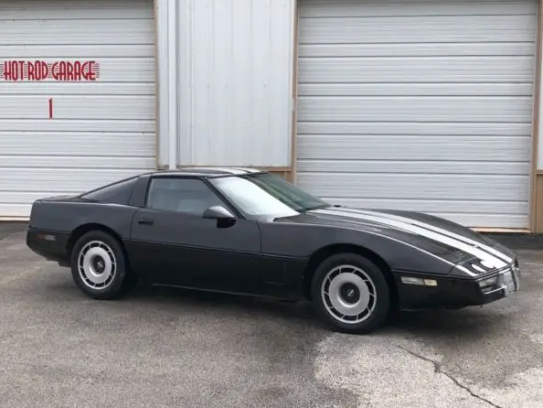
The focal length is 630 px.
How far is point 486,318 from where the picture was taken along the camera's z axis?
552 centimetres

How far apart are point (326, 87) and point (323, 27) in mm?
976

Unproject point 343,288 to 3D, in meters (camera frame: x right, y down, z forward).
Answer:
(0.58, 0.68, 5.05)

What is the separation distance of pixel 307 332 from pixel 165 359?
1249mm

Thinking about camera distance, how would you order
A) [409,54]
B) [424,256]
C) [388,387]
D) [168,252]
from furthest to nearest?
[409,54] > [168,252] > [424,256] > [388,387]

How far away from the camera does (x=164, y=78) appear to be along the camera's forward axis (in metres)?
10.6

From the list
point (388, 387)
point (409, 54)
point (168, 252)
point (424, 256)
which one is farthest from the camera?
point (409, 54)

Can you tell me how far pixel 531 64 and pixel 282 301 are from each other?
265 inches

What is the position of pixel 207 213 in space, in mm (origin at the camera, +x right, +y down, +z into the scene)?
(-560, 84, 5443)

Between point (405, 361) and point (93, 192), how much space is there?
3.59 meters

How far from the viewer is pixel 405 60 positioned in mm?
10306

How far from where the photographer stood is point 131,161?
1104 centimetres

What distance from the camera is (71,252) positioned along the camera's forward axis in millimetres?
6174

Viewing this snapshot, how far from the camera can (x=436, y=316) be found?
5.55 m

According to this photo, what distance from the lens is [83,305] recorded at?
5.93 meters

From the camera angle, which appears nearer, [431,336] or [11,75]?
[431,336]

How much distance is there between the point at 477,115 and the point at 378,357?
265 inches

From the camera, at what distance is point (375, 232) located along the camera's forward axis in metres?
5.02

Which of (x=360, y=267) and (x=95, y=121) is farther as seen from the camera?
(x=95, y=121)

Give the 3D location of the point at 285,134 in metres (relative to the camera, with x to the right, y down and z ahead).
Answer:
(0.23, -1.14, 10.36)

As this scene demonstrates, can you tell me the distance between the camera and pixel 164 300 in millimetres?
6131

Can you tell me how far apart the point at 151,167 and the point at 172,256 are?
5.60m
